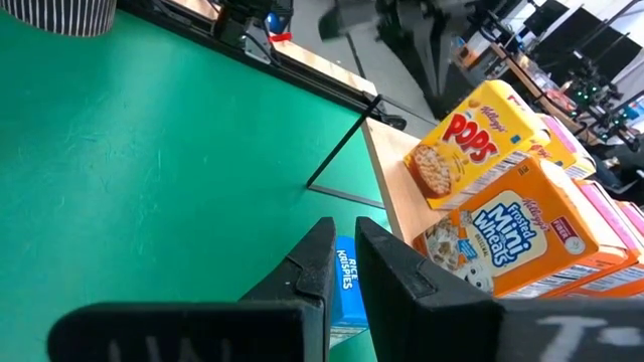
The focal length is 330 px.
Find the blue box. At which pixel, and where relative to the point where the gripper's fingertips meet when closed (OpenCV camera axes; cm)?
(349, 293), offset (1.4, 7.1, 14.6)

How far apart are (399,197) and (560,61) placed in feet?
13.417

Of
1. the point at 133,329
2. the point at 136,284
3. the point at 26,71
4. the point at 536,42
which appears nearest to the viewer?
the point at 133,329

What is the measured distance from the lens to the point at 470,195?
1.120 feet

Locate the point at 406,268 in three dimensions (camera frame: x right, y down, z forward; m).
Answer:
(0.019, 0.019, 0.070)

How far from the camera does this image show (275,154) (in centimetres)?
50.0

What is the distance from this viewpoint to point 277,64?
2.083 ft

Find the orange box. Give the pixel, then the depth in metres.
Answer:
(513,231), 0.220 metres

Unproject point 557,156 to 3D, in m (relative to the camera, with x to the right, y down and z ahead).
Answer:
(0.243, -0.023, 0.328)

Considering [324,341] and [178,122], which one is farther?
[178,122]

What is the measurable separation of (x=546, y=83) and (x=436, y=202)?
374.1cm

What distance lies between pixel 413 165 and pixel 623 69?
4.129 m

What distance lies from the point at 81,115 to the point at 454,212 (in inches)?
15.94

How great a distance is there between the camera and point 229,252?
360mm

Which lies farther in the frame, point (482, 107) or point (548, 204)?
point (482, 107)

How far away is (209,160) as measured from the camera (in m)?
0.425

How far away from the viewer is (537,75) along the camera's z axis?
3277 millimetres

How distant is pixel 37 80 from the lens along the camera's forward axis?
14.34 inches

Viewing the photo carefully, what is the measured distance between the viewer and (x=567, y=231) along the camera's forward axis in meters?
0.192
